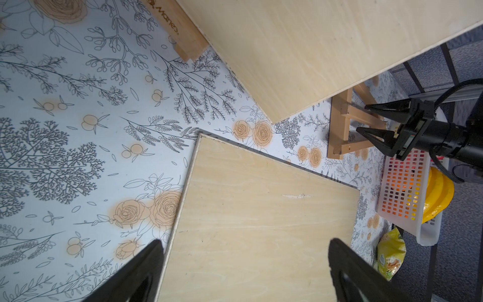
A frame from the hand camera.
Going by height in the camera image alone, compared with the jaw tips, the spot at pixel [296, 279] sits lower.
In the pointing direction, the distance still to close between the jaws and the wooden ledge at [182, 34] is 0.129 metres.
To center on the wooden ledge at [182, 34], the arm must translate left.
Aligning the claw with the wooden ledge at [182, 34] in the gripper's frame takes 0.059 metres to the left and 0.107 metres up.
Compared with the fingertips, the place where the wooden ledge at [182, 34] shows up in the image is higher.
